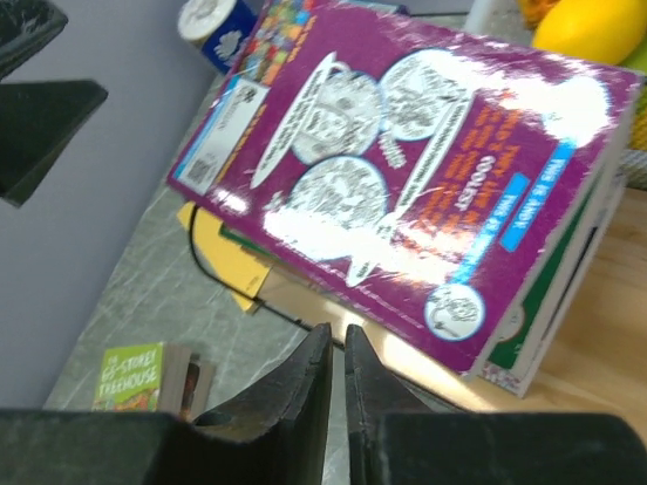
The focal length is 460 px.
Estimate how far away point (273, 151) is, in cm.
23.6
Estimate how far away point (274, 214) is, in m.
0.23
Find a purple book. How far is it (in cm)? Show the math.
Pixel: (410, 161)
Endpoints: (314, 280), (470, 36)
Size in the image = sqrt((470 - 314)^2 + (280 - 36)^2) = 290 px
Actual size ≈ 12.9 cm
Distance = focal length * actual size / size in the image = 460 * 12.9 / 290 = 20.5 cm
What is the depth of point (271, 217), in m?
0.23
